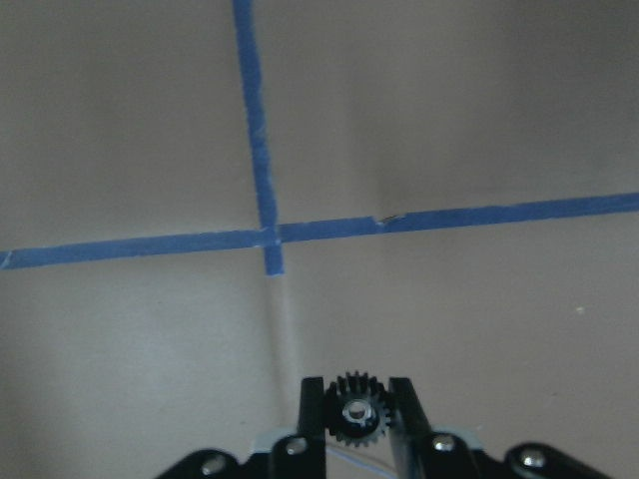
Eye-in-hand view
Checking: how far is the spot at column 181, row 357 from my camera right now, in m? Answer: Roughly 0.256 metres.
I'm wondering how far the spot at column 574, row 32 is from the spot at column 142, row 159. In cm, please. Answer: Roughly 22.2 centimetres.
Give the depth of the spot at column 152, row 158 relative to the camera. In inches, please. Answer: Roughly 9.2 inches.
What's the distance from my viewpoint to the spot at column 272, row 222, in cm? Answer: Roughly 24.1 centimetres.
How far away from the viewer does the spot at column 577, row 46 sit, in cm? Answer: Roughly 22.7 centimetres.
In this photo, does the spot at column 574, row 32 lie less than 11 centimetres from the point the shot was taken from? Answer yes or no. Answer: No.
